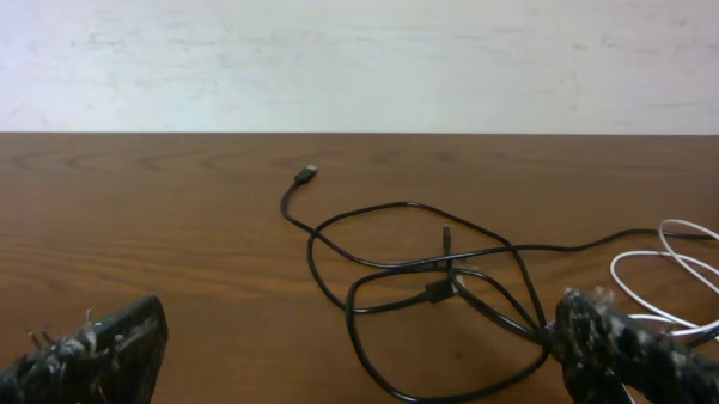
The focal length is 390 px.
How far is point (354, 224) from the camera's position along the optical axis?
1.340 ft

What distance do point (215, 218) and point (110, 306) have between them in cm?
13.4

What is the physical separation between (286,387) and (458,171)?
1.122ft

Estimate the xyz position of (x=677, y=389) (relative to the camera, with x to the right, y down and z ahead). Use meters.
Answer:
(0.049, 0.029, 0.061)

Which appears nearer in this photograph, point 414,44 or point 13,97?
point 414,44

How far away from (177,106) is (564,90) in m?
0.579

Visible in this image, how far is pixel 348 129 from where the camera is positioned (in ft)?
1.971

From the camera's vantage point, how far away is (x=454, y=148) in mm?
556

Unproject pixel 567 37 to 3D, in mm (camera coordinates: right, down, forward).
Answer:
(281, -223, 522)

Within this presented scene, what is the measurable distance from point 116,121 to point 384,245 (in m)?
0.508

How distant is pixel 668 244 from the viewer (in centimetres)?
37.5

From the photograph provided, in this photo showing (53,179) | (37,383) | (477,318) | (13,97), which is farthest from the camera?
(13,97)

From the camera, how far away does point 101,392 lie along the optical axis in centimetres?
7.1

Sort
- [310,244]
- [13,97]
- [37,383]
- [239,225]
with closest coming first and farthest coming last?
[37,383] → [310,244] → [239,225] → [13,97]

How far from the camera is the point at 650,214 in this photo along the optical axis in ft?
1.366

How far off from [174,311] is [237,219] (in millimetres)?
127

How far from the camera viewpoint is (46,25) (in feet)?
1.774

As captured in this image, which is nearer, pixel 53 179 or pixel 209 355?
pixel 209 355

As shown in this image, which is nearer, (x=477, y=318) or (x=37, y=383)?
(x=37, y=383)

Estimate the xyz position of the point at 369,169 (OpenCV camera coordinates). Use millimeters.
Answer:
(12, -43, 507)

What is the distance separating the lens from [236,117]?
1.964ft

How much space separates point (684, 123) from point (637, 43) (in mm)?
155

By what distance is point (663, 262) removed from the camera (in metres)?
0.354
